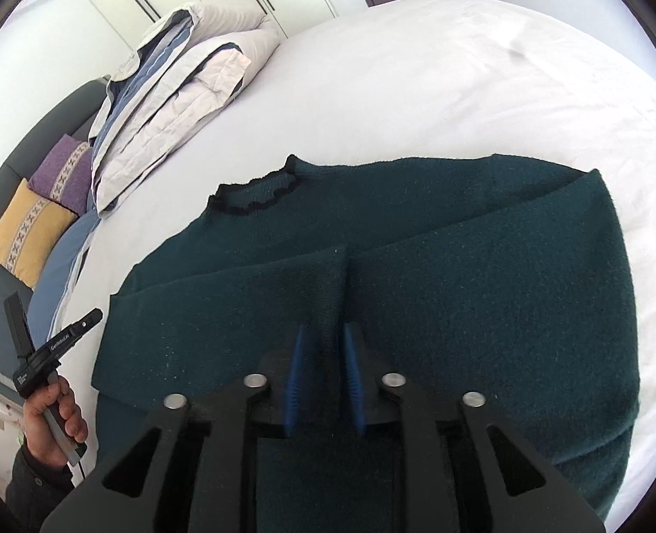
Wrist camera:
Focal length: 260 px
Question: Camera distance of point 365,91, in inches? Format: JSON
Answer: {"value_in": 10.6}

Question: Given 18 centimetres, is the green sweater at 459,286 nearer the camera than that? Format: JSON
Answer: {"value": true}

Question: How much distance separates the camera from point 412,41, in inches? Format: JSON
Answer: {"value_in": 12.3}

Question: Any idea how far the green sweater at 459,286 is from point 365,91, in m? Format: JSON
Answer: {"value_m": 0.266}

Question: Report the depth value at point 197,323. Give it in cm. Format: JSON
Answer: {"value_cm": 17.8}

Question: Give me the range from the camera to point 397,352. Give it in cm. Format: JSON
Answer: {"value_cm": 12.1}

